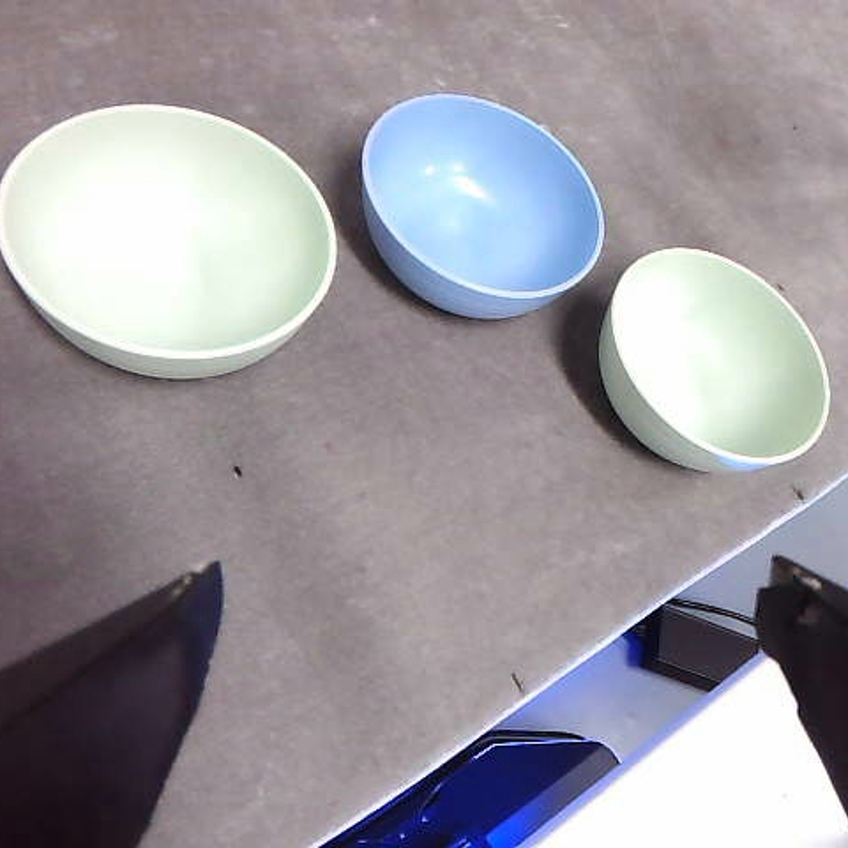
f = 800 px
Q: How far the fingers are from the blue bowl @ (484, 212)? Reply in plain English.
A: The separation between the fingertips and the blue bowl @ (484, 212) measures 38.8 cm.
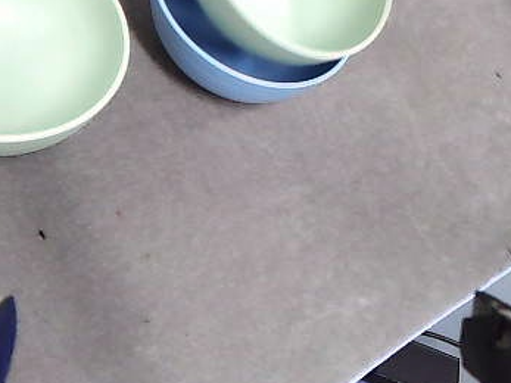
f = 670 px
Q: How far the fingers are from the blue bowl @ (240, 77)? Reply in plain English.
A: The separation between the fingertips and the blue bowl @ (240, 77) measures 26.5 cm.
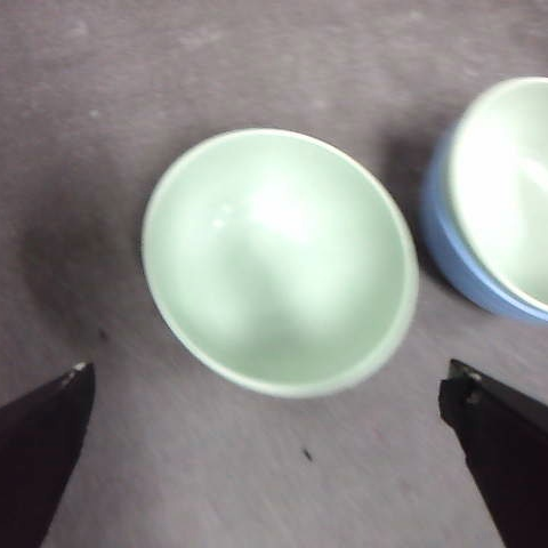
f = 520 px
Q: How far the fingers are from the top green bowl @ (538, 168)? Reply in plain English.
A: The separation between the fingertips and the top green bowl @ (538, 168) measures 30.3 cm.
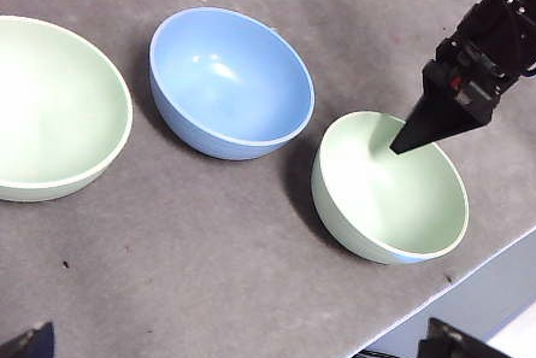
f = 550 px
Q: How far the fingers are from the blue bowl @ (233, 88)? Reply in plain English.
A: The separation between the fingertips and the blue bowl @ (233, 88) measures 38.7 cm.
